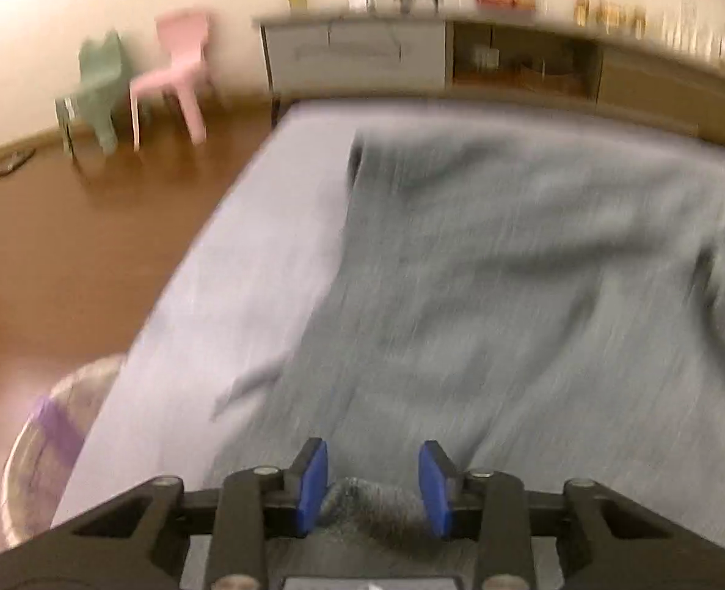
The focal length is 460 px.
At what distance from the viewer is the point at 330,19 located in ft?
4.176

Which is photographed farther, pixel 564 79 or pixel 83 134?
pixel 83 134

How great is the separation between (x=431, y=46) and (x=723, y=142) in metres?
1.075

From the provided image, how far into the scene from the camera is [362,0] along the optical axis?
135.9 cm

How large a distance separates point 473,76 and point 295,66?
578 millimetres

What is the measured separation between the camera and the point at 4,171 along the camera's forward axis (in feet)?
6.058

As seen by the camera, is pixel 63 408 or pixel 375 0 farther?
pixel 375 0

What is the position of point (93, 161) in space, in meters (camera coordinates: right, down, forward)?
(-1.139, -0.601, 1.690)

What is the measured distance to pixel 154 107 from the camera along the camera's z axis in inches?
72.11

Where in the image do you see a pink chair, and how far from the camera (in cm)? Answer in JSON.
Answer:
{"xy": [180, 71], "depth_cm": 155.4}

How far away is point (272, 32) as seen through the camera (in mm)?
1321

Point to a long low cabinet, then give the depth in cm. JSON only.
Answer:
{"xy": [522, 65], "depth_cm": 140.9}

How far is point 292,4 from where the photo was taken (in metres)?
1.517

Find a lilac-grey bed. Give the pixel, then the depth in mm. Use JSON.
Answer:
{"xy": [259, 251], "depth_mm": 282}

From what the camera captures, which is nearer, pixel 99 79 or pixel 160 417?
pixel 160 417

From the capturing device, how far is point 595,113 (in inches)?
51.31

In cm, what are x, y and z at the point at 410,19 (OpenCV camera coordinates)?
(13.7, -84.8, 123.4)

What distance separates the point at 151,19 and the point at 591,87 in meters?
1.768

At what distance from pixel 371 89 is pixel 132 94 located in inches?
37.43

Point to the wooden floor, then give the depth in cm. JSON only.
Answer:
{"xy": [3, 276], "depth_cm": 117.0}

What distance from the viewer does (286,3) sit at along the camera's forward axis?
1.554 meters

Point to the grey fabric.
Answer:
(375, 511)

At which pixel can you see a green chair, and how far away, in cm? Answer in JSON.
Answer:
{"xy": [98, 95], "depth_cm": 159.7}
